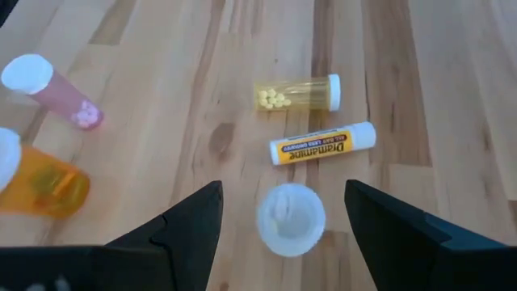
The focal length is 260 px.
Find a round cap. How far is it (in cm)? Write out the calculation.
Pixel: (27, 73)
Endpoints: (12, 90), (44, 58)
Size in the image = √((44 − 12)² + (90 − 58)²) = 45 px
Physical size ≈ 2.6 cm
Depth = focal length × physical size ÷ size in the image = 260 × 2.6 ÷ 45 = 15.0 cm
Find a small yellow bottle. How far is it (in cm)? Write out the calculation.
Pixel: (313, 93)
Endpoints: (254, 92), (340, 92)
Size in the image = 340 − 254 = 86 px
Physical size ≈ 6.7 cm
Depth = focal length × physical size ÷ size in the image = 260 × 6.7 ÷ 86 = 20.3 cm
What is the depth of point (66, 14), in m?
0.26
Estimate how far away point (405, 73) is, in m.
0.21
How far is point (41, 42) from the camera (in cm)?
25.1
